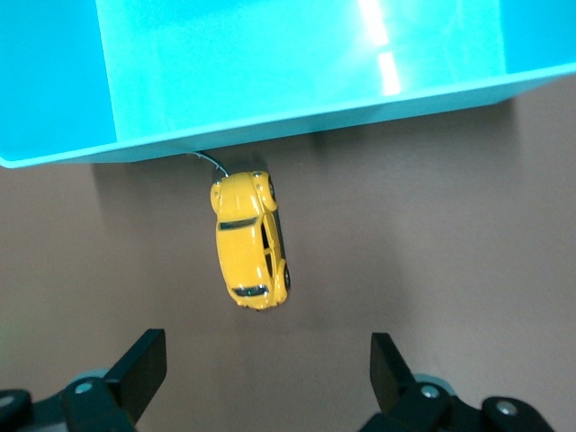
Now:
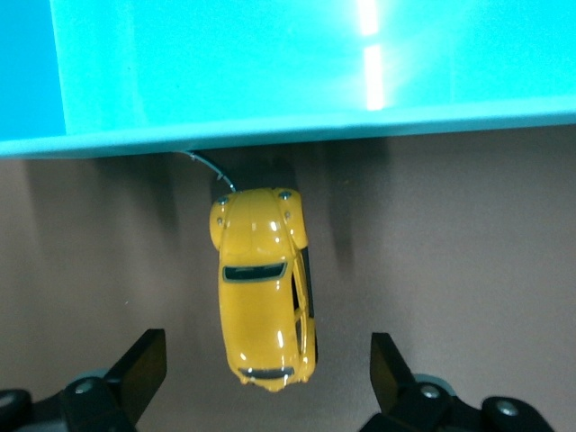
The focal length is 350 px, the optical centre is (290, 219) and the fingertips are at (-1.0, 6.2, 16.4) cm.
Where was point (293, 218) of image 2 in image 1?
[263, 188]
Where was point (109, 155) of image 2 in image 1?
[144, 158]
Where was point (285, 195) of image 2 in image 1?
[257, 174]
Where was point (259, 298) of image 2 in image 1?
[240, 239]
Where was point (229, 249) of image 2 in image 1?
[222, 211]
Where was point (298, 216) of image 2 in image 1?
[266, 187]
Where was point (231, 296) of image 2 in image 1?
[224, 240]
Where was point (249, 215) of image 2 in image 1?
[234, 188]
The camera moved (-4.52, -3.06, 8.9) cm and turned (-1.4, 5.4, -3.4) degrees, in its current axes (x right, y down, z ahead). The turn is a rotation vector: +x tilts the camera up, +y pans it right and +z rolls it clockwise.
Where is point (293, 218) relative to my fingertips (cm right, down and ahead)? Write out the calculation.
In image 1: (263, 188)
Lens distortion: small
Corrected for the turn = (263, 188) rotated by (1.4, -5.4, 3.4) degrees = (232, 176)
Disparity in x = 232 − 293 = -61 px
Pixels from centre = 232 − 290 = -58 px
Depth = (focal length × move right − pixels from centre × move ahead) ÷ disparity = (350 × (-4.52) − (-58) × 8.9) ÷ (-61) = (-1582 − (-516.2)) ÷ (-61) = -1065.8 ÷ (-61) = 17.5 cm
Right of the camera = (x − centre x) × depth ÷ focal length = (293 − 290) × 17.5 ÷ 350 = 0.1 cm
Down from the camera = (y − centre y) × depth ÷ focal length = (218 − 219) × 17.5 ÷ 350 = -0.1 cm
Offset = (right, down, depth) − fingertips = (0.1, -0.1, 17.5) − (-1.0, 6.2, 16.4) = (1.1, -6.3, 1.1) cm
Between the fingers? no
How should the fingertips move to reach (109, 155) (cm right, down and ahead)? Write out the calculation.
In image 1: (144, 158)
Lens distortion: small
Corrected for the turn = (144, 158) rotated by (1.4, -5.4, 3.4) degrees = (107, 136)
Disparity in y = 136 − 155 = -19 px
Pixels from centre = 136 − 219 = -83 px
Depth = (focal length × move down − pixels from centre × move ahead) ÷ disparity = (350 × (-3.06) − (-83) × 8.9) ÷ (-19) = (-1071 − (-738.7)) ÷ (-19) = -332.3 ÷ (-19) = 17.5 cm
Right of the camera = (x − centre x) × depth ÷ focal length = (109 − 290) × 17.5 ÷ 350 = -9.1 cm
Down from the camera = (y − centre y) × depth ÷ focal length = (155 − 219) × 17.5 ÷ 350 = -3.2 cm
Offset = (right, down, depth) − fingertips = (-9.1, -3.2, 17.5) − (-1.0, 6.2, 16.4) = (-8.1, -9.4, 1.1) cm
Between the fingers? no
